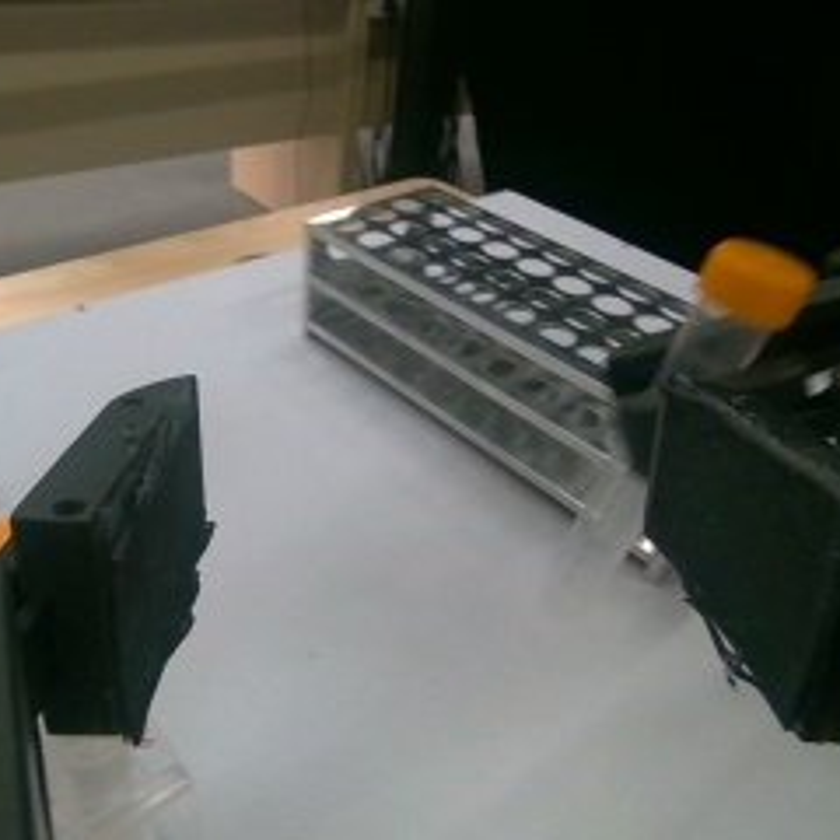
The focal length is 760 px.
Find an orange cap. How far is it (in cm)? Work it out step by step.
Pixel: (761, 281)
Endpoints: (709, 259), (803, 306)
Span in pixels = sqrt((803 - 709)^2 + (306 - 259)^2) = 105 px
Physical span: about 2.1 cm
Distance = focal length * physical span / span in pixels = 760 * 2.1 / 105 = 15.2 cm
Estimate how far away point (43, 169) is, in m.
1.507
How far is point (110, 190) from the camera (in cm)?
231.2
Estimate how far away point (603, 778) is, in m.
0.252
